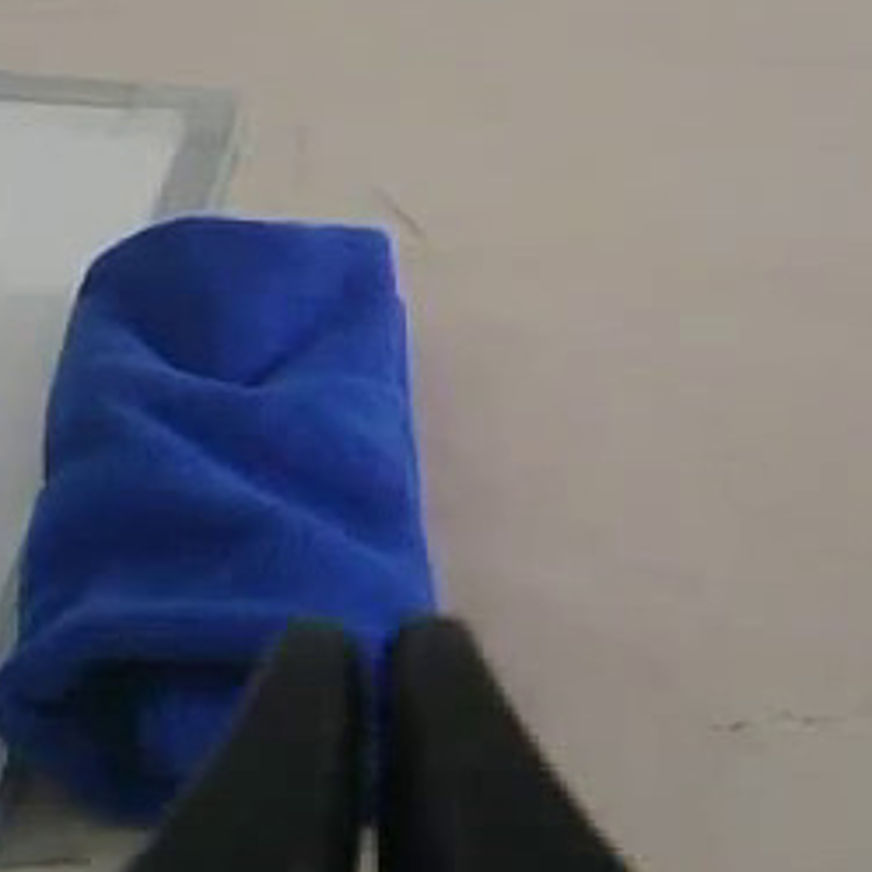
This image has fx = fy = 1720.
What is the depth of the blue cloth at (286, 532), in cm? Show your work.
Actual size ~ 8.2 cm
Edges: (45, 482), (429, 562)
Size in pixels = sqrt((429 - 45)**2 + (562 - 482)**2) = 392 px
Depth = focal length * actual size / size in pixels = 1720 * 8.2 / 392 = 36.0 cm
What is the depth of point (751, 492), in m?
0.405
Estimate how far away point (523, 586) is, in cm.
37.9
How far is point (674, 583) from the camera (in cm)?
38.1
